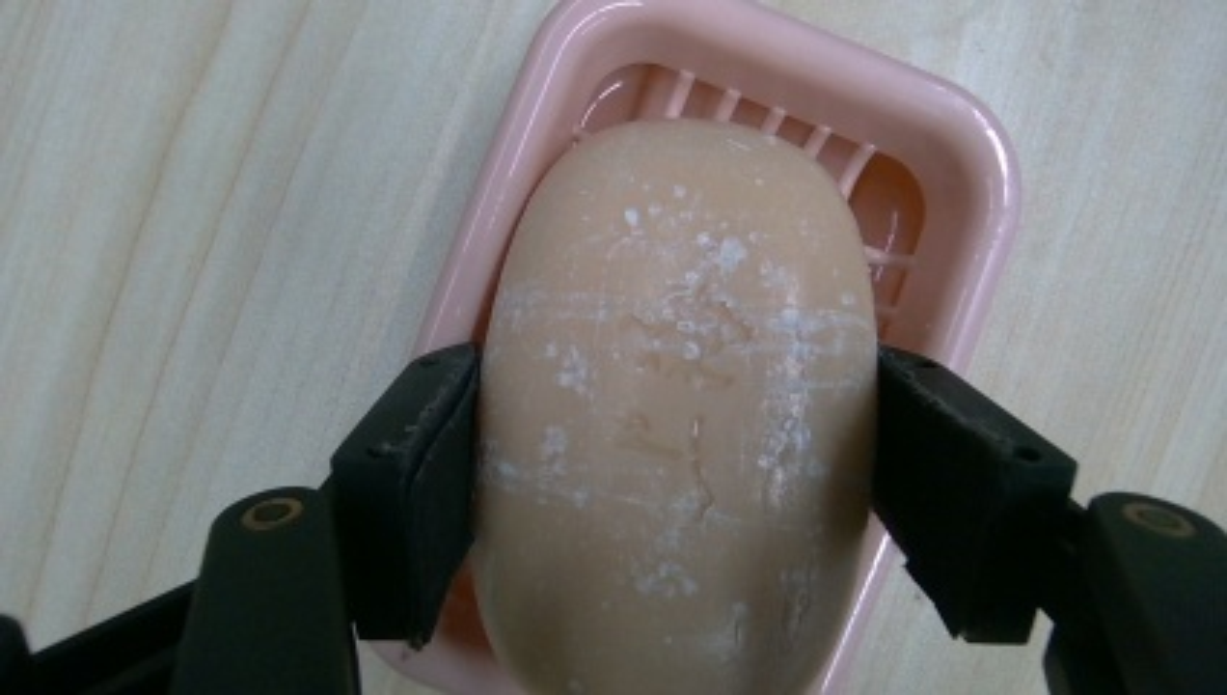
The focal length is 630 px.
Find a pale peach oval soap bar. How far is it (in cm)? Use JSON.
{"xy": [678, 398], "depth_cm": 7.5}
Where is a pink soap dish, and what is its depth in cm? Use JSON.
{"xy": [632, 59], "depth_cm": 11.3}
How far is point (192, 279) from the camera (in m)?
0.132
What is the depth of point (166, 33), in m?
0.131
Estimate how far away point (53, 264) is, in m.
0.132
